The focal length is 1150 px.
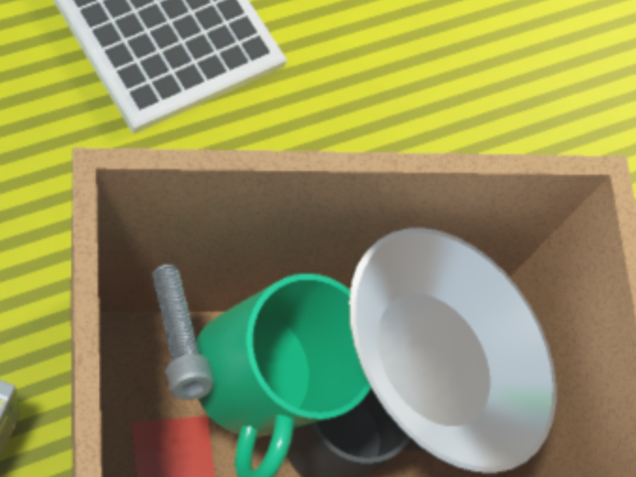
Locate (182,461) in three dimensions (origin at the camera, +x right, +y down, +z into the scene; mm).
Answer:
(-89, 146, 747)

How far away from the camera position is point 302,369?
69.8 cm

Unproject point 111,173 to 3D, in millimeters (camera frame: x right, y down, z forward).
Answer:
(-106, -33, 590)

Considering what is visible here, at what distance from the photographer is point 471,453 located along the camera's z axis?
1.990 feet

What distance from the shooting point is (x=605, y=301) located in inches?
25.42

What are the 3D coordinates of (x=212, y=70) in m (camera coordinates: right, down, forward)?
(-0.078, -0.123, 0.856)

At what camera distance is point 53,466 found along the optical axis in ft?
2.408

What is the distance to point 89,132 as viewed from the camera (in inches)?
32.85

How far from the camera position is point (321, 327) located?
2.207 ft

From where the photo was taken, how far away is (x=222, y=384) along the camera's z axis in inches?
24.81

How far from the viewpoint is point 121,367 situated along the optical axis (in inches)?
30.19

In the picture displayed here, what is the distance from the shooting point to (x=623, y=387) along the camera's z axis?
62.2 cm
